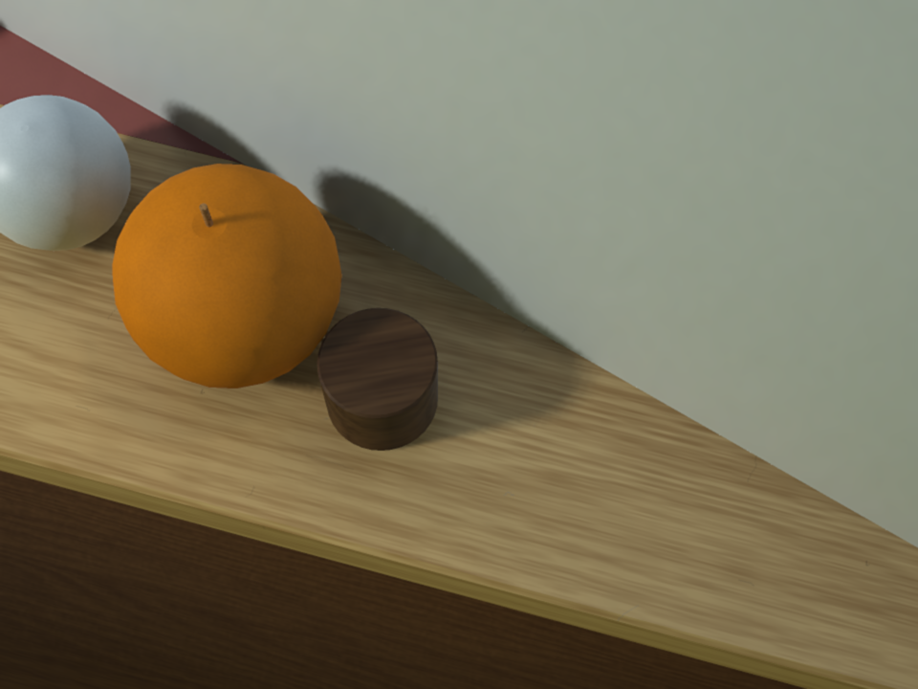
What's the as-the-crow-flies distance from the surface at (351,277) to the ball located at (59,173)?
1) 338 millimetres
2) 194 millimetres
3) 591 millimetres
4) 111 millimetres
4)
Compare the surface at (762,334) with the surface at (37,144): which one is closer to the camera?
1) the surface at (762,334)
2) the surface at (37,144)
1)
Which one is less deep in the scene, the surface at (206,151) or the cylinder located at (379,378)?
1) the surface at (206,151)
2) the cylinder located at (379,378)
2)
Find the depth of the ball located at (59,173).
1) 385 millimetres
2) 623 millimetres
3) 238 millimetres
1)
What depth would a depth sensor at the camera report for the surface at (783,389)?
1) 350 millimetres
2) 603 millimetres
1)
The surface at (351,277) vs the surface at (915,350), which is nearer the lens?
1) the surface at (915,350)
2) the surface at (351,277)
1)
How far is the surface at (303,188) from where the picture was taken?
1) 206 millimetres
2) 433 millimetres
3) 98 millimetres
2)
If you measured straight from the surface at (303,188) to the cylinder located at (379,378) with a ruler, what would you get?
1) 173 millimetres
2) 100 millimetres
2)
